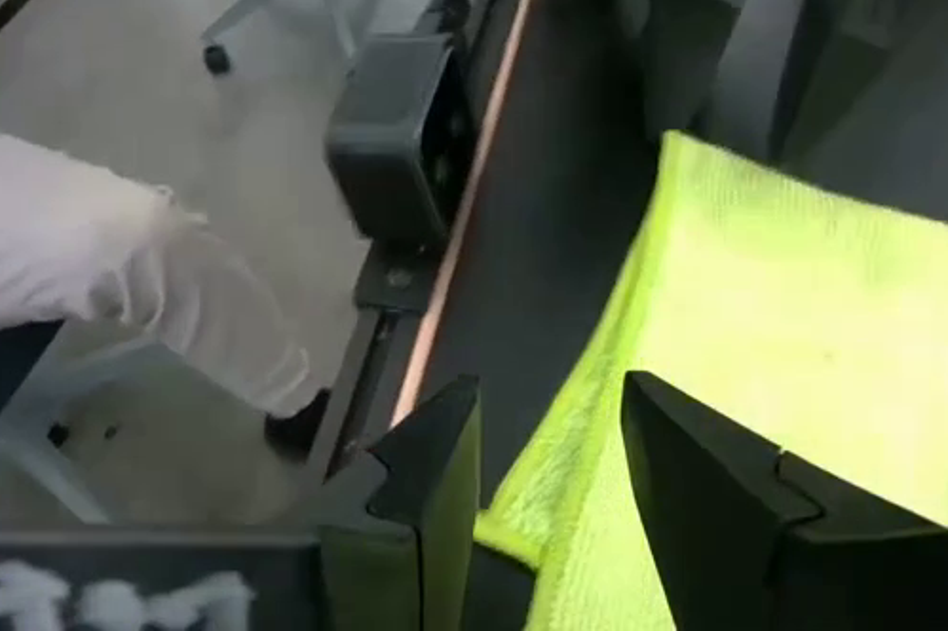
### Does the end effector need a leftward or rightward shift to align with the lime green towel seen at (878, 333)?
right

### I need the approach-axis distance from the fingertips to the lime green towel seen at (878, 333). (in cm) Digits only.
5.9

